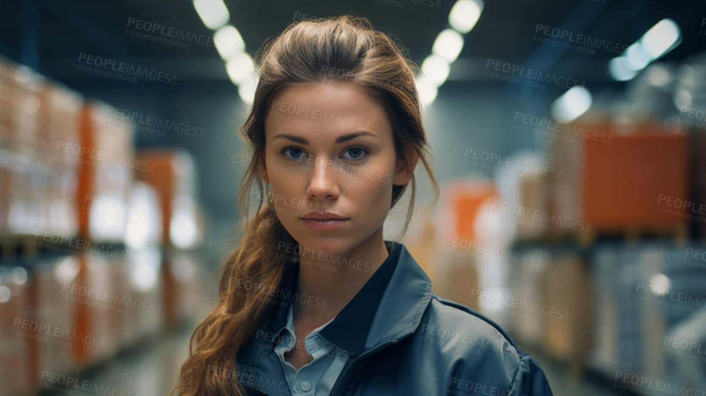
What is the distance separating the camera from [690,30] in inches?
463

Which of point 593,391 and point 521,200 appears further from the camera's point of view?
point 521,200

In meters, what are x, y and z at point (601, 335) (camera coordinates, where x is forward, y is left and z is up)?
(5.92, -2.50, -1.38)

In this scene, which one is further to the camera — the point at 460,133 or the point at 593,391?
the point at 460,133

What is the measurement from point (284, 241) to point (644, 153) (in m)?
4.90

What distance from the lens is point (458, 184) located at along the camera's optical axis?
13.9 m

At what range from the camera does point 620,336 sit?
5.53 metres

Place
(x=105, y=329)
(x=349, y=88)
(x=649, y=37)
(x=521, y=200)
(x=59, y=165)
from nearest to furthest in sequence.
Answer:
(x=349, y=88)
(x=59, y=165)
(x=105, y=329)
(x=521, y=200)
(x=649, y=37)

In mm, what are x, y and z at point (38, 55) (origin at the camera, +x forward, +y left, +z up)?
(12170, 6757, 3068)

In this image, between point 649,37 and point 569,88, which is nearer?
point 649,37

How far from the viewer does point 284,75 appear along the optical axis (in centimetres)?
131

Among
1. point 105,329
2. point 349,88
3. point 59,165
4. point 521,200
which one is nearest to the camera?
point 349,88

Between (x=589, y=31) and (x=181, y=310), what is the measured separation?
9570 mm

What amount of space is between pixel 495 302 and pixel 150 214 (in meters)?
5.66

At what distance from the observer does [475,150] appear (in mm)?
15358

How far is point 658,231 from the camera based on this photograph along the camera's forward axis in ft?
18.8

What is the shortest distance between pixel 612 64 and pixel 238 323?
13.2 metres

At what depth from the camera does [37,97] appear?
5.15m

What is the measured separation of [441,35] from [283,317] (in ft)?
33.1

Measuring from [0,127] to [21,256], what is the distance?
53.7 inches

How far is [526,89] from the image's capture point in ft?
45.9

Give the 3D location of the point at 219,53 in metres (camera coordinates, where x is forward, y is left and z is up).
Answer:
(11.90, 2.77, 3.01)

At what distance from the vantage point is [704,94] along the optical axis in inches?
226
